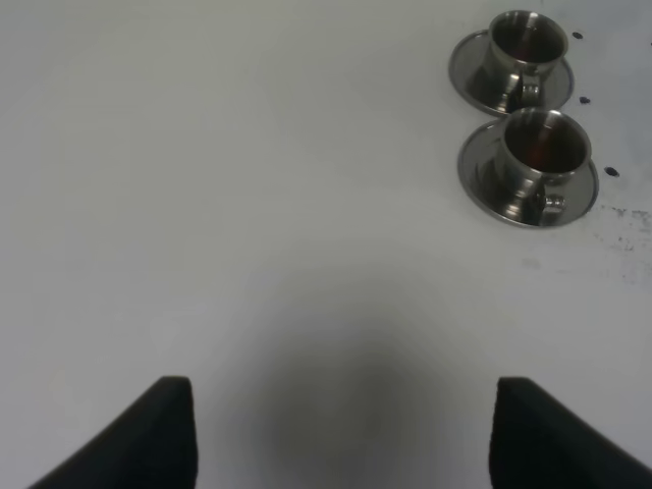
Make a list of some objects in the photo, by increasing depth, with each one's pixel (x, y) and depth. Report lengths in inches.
metal cup: [540, 150], 18.1 in
metal saucer: [476, 173], 19.0 in
metal cup: [525, 47], 20.0 in
metal saucer: [466, 74], 21.2 in

